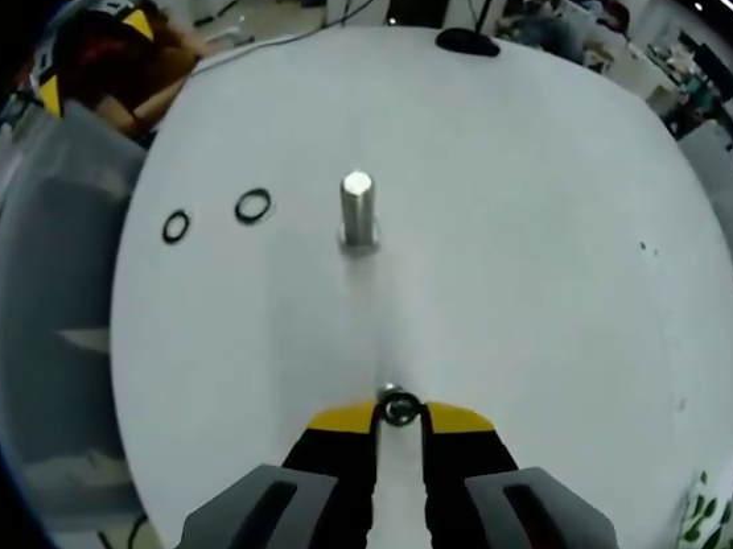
Operator: How far away from the viewer does the point at 398,409 sit, in cm? Roughly is fine. Answer in JSON.
Robot: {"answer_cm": 11}
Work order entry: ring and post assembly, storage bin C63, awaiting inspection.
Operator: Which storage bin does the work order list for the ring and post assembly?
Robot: The work order lists storage bin C63.
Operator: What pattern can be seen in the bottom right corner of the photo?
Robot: There is a pattern of green leaves on a pale background.
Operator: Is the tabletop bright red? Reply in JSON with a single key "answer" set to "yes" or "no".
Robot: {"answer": "no"}
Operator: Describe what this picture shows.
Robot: A gripper with yellow-tipped jaws holds a small dark ring over a white table, where an upright metal post stands and two more dark rings lie.
